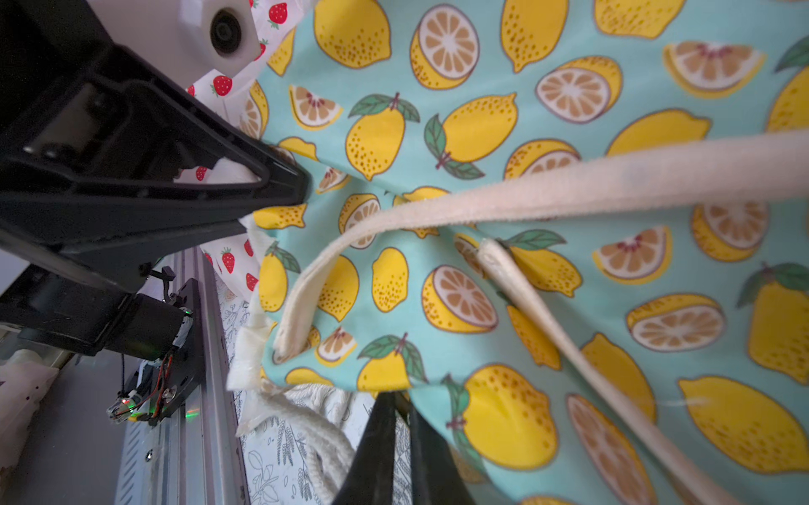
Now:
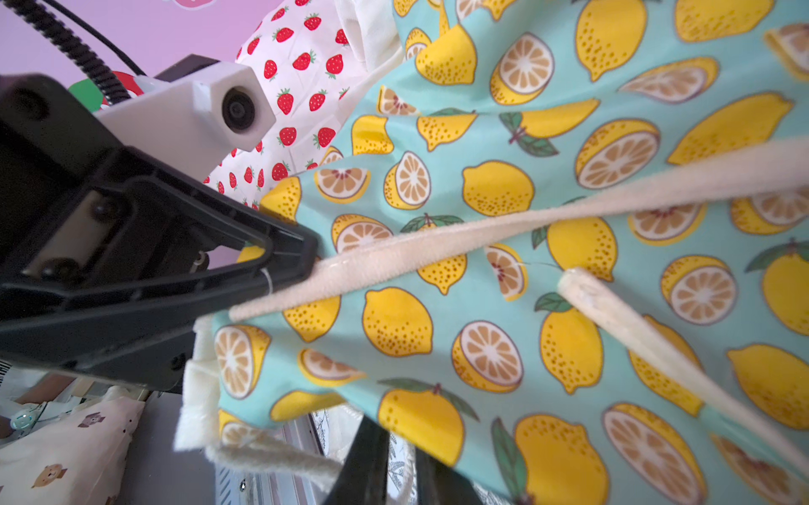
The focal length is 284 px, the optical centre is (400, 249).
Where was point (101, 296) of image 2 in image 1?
moved
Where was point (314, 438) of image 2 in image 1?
[232, 409]
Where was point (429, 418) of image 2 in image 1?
moved
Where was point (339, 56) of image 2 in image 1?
[283, 4]
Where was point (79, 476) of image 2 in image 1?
out of view
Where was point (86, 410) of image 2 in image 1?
out of view
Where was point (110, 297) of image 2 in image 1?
moved
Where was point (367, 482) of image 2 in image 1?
on the gripper
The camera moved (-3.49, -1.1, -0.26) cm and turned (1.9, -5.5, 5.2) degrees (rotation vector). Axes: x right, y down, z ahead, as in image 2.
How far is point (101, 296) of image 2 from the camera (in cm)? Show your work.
Same point in image 1: it moved, so can't triangulate
Depth by eye ≈ 8.3 cm
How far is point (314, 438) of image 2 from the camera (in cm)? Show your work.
Same point in image 1: (232, 409)
Lens distortion: small, but non-square pixels can throw off triangulation
Depth by eye ≈ 27.2 cm
